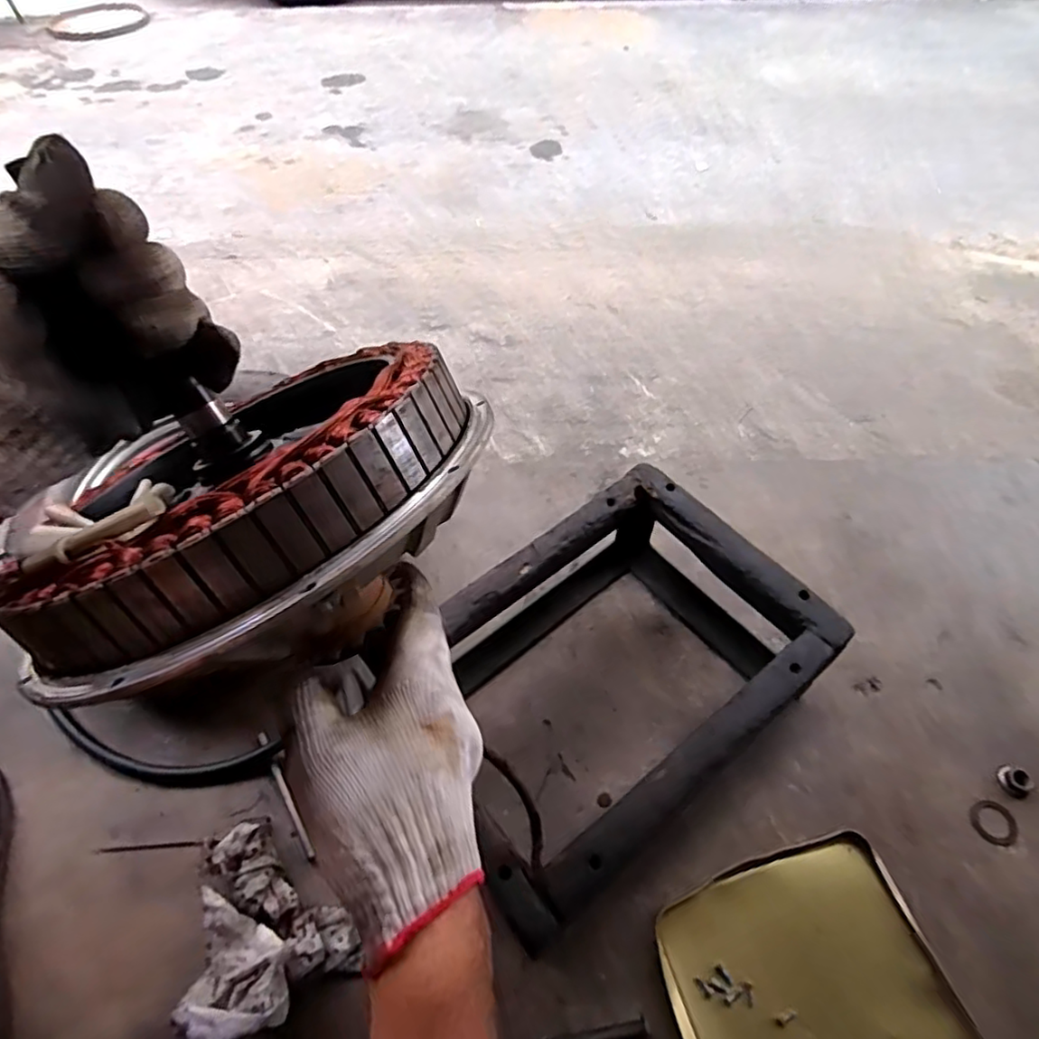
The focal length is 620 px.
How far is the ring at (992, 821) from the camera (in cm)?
57.2
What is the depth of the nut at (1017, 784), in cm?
59.2
